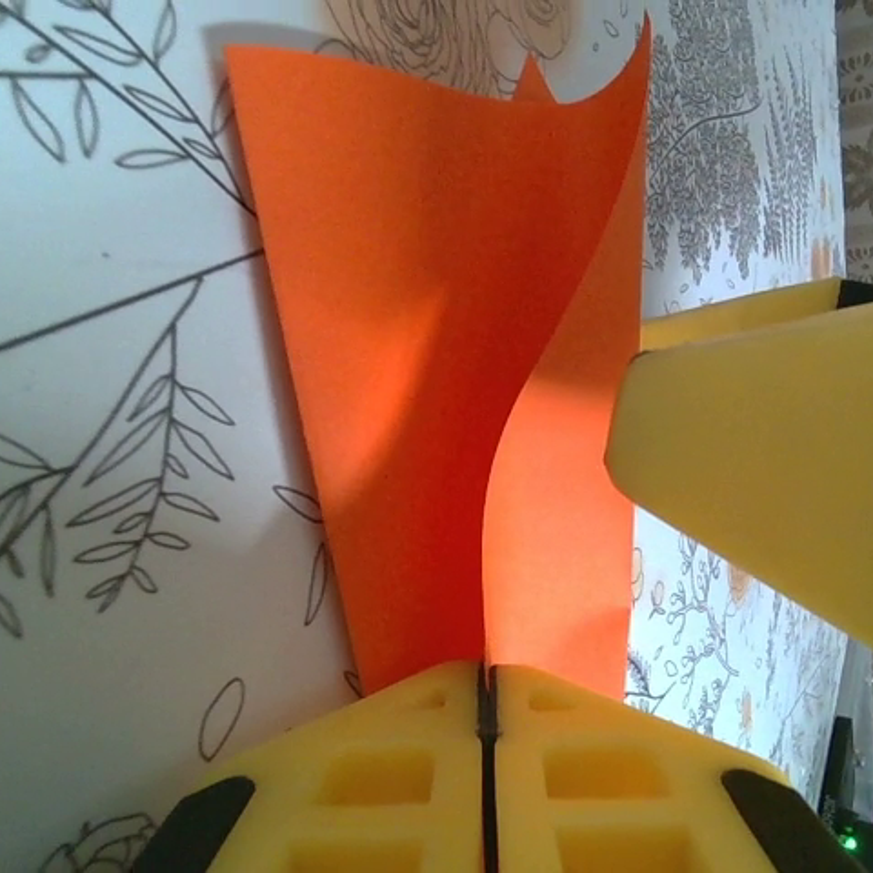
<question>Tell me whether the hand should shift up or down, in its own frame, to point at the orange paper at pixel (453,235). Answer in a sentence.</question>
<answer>To aim directly at the orange paper at pixel (453,235), the end effector must shift, in its own frame, up.</answer>
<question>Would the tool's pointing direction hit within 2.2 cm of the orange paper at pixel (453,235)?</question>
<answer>No.</answer>
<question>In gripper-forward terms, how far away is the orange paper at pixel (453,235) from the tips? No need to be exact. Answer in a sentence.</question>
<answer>Counting only the direction the gripper points, the orange paper at pixel (453,235) is ahead of the jaw tips by 3 cm.</answer>
